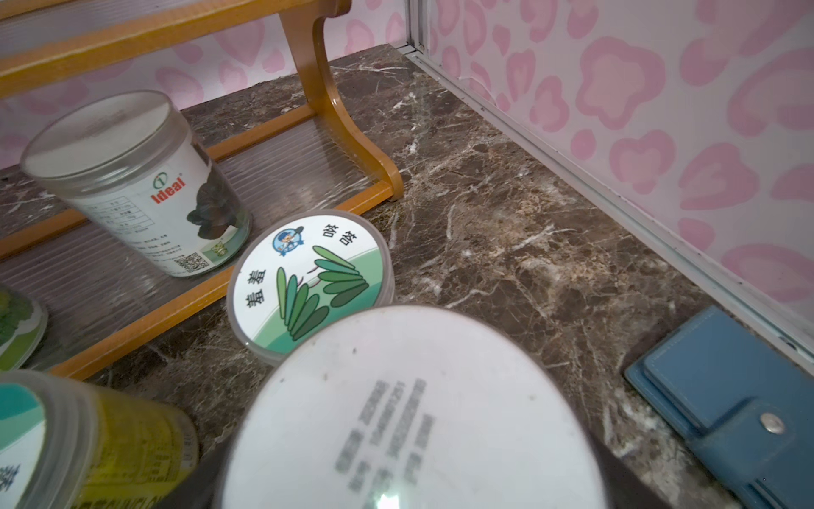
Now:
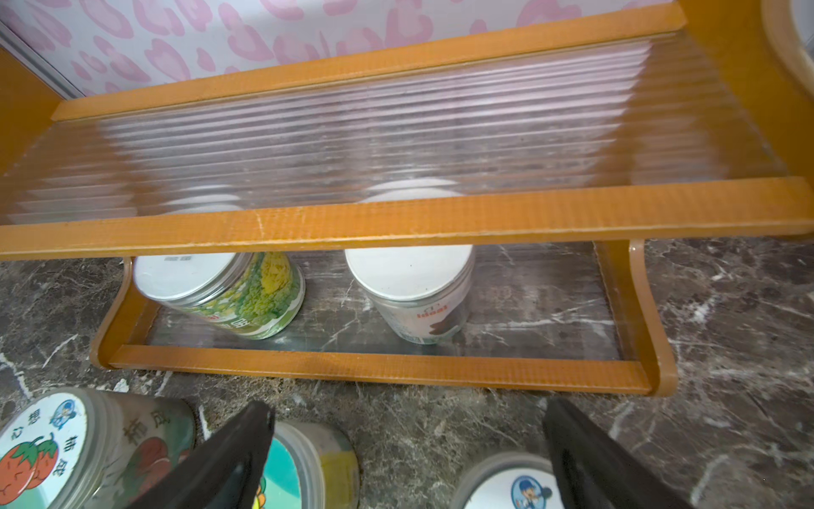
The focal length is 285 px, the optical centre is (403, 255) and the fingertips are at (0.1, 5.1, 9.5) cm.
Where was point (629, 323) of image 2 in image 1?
[366, 163]
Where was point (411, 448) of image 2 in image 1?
[242, 358]
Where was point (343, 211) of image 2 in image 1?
out of view
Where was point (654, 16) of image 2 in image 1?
out of view
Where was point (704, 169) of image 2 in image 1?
out of view
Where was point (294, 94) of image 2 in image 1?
out of view
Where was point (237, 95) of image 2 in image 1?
out of view
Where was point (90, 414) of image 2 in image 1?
out of view
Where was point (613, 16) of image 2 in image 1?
out of view
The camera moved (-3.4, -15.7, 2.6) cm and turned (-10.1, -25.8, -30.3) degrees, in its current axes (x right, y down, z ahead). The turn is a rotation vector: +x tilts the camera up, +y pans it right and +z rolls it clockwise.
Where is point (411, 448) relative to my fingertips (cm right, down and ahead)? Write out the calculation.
Same point in image 1: (242, 358)
Lens distortion: small
Without the rotation = (242, 358) rotated by (10.1, 25.8, 30.3) degrees = (370, 247)
Disparity in y = 247 − 448 = -201 px
Pixels from centre = 247 − 255 = -8 px
Depth = (focal length × move down − pixels from centre × move ahead) ÷ disparity = (285 × (-15.7) − (-8) × 2.6) ÷ (-201) = (-4474.5 − (-20.8)) ÷ (-201) = -4453.7 ÷ (-201) = 22.2 cm
Right of the camera ≈ 0.6 cm
Down from the camera ≈ 14.0 cm
Offset = (right, down, depth) − fingertips = (0.6, 14.0, 22.2) − (0.1, 5.1, 9.5) = (0.5, 8.9, 12.7) cm
Between the fingers? no
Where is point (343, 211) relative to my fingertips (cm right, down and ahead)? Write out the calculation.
Same point in image 1: out of view, so can't triangulate
Depth by eye ≈ 14.2 cm
Right of the camera ≈ -3.0 cm
Down from the camera ≈ -2.0 cm
Offset = (right, down, depth) − fingertips = (-3.0, -2.0, 14.2) − (0.1, 5.1, 9.5) = (-3.1, -7.1, 4.7) cm
Between the fingers? no
